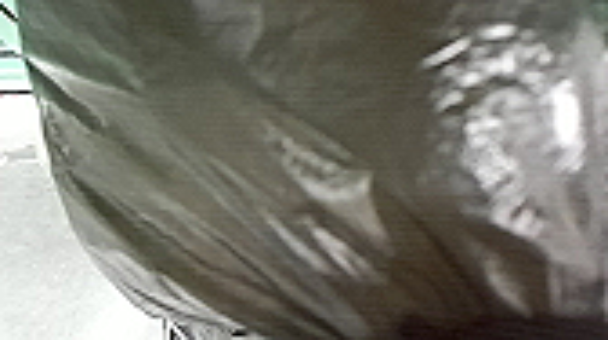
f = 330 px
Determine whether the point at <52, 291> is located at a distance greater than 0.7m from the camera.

Yes.

